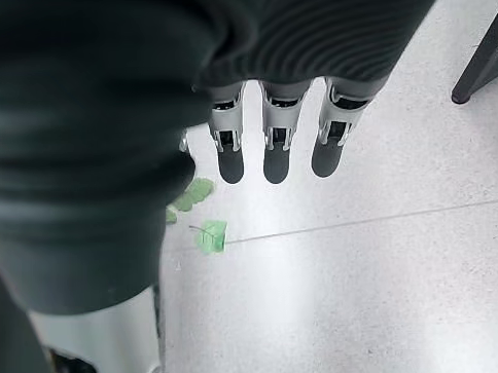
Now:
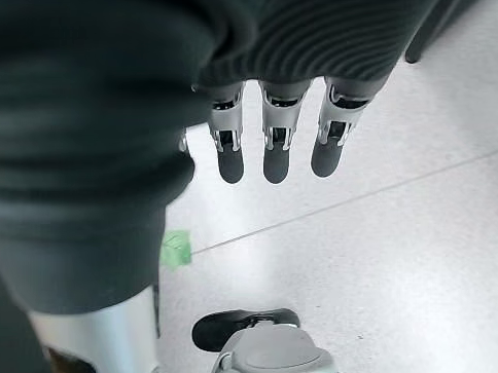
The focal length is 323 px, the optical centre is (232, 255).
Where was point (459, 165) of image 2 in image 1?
[496, 202]
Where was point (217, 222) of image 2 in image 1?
[252, 220]
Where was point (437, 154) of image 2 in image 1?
[475, 189]
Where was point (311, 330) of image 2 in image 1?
[322, 334]
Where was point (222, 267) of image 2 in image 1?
[248, 260]
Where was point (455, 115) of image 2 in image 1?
[497, 156]
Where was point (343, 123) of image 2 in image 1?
on the gripper
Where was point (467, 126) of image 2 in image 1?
out of view
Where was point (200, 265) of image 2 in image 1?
[228, 255]
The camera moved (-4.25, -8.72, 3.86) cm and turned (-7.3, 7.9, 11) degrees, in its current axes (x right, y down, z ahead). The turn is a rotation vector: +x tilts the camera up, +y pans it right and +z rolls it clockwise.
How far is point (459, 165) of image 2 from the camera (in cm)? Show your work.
In image 1: (496, 202)
Lens distortion: small
Corrected for the turn = (496, 202) rotated by (7.3, -7.9, -11) degrees = (420, 123)
Disparity in y = 123 - 165 = -42 px
Pixels from centre = 123 - 255 = -132 px
Depth = (focal length * move down - pixels from centre * move ahead) / disparity = (323 * (-8.72) - (-132) * 3.86) / (-42) = (-2816.56 - (-509.52)) / (-42) = -2307.04 / (-42) = 54.9 cm
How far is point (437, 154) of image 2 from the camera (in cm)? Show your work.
In image 1: (475, 189)
Lens distortion: small
Corrected for the turn = (475, 189) rotated by (7.3, -7.9, -11) degrees = (400, 113)
Disparity in y = 113 - 154 = -41 px
Pixels from centre = 113 - 255 = -142 px
Depth = (focal length * move down - pixels from centre * move ahead) / disparity = (323 * (-8.72) - (-142) * 3.86) / (-41) = (-2816.56 - (-548.12)) / (-41) = -2268.44 / (-41) = 55.3 cm
